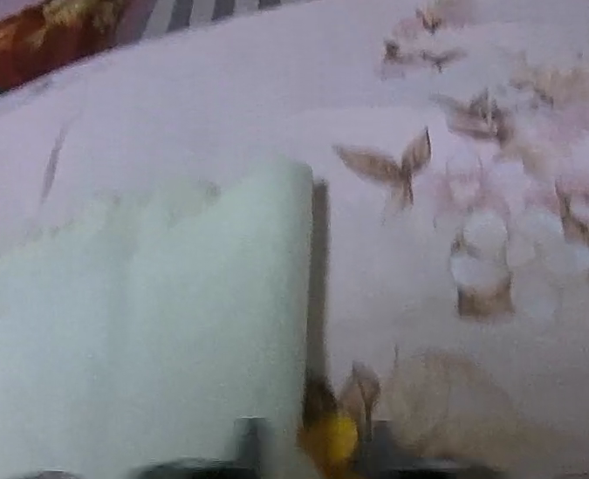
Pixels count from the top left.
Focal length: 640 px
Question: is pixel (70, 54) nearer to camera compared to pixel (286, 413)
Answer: No

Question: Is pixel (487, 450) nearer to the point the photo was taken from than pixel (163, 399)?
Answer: Yes

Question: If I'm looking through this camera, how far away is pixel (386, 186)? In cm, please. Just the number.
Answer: 30.5

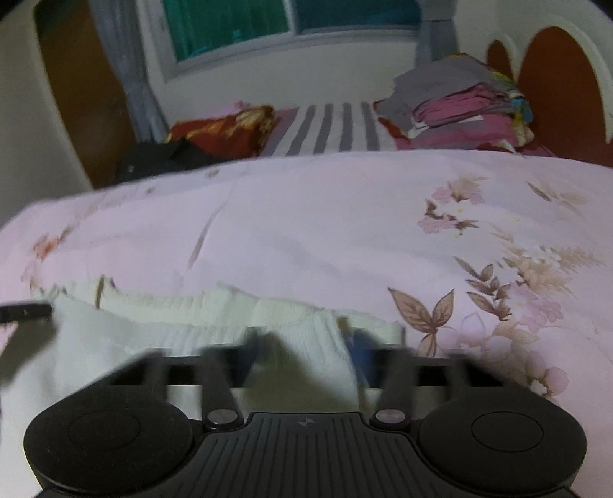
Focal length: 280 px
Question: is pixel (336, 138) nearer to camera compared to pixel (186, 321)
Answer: No

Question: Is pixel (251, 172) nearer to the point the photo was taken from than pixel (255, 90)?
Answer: Yes

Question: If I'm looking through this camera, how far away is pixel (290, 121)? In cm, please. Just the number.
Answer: 134.9

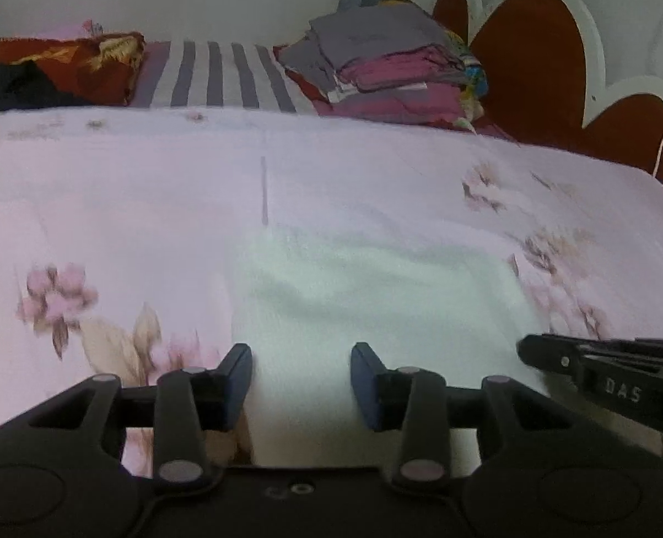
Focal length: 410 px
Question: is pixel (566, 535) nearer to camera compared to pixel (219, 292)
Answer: Yes

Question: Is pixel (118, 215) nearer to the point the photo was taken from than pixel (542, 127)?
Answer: Yes

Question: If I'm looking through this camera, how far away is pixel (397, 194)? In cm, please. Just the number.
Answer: 36.9

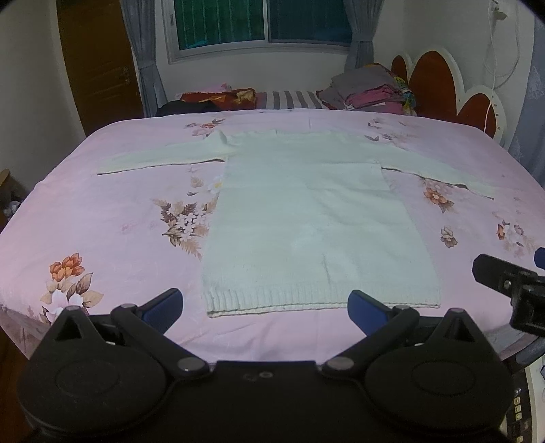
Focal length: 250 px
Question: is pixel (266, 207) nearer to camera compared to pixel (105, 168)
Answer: Yes

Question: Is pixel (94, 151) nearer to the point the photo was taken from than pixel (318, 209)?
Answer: No

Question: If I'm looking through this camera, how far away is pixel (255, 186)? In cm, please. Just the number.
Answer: 51.9

